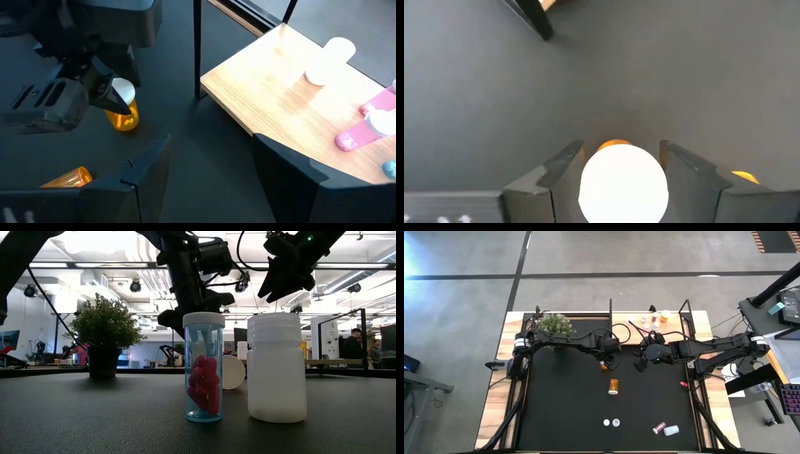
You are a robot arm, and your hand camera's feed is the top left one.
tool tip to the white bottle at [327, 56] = 8.9 inches
